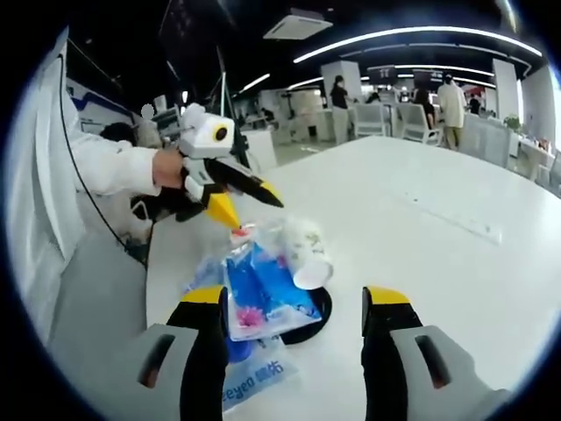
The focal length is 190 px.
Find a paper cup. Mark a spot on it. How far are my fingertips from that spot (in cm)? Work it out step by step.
Where the fingertips would meet: at (305, 280), depth ≈ 12.8 cm
Paper cup: at (308, 262), depth ≈ 20.5 cm
Ahead = object depth − fingertip depth = 20.5 − 12.8 = 7.7 cm
Right of the fingertips ≈ 1.0 cm
Down from the fingertips ≈ 1.0 cm
Distance = √(ahead² + right² + down²) = √(7.7² + 1.0² + 1.0²) = 7.8 cm
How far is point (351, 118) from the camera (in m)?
3.02
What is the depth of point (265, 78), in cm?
458.4
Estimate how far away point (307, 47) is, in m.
3.54
